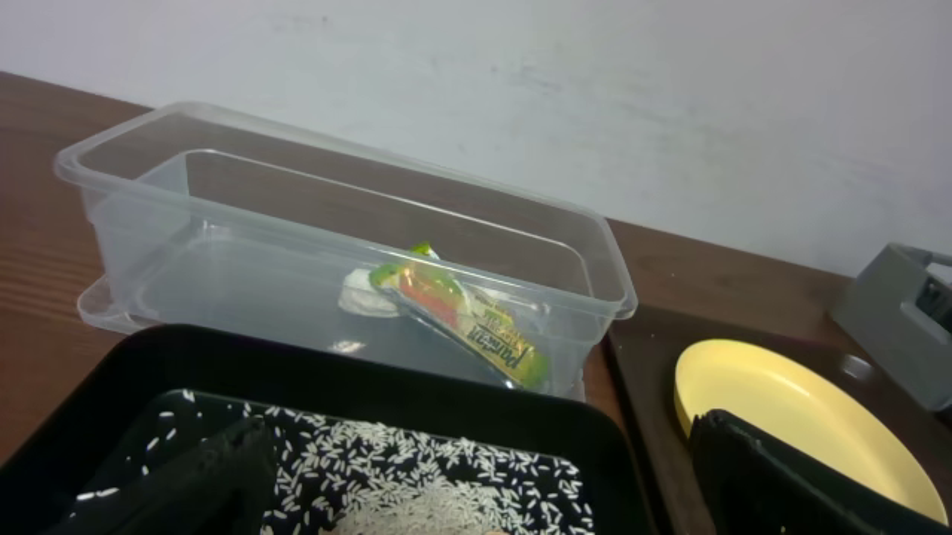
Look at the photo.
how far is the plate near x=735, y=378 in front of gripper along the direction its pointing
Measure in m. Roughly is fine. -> Roughly 0.25 metres ahead of the tips.
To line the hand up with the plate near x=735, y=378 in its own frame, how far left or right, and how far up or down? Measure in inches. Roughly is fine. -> Move the gripper 8 inches right and 7 inches down.
